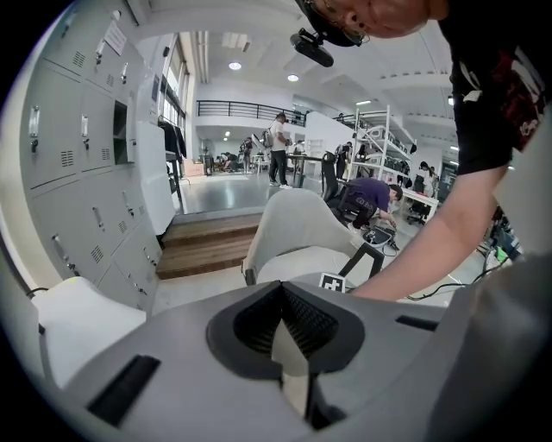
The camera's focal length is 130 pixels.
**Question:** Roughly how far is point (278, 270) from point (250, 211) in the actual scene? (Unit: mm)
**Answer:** Around 911 millimeters.

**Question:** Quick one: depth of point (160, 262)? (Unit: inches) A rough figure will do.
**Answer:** Around 35 inches.

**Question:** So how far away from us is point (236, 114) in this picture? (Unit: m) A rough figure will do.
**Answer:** Around 4.59 meters.

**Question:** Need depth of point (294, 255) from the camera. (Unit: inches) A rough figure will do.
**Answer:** Around 56 inches.

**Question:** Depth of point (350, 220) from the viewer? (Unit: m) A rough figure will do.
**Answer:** Around 1.87 meters.

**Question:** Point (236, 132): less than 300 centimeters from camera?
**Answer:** No.

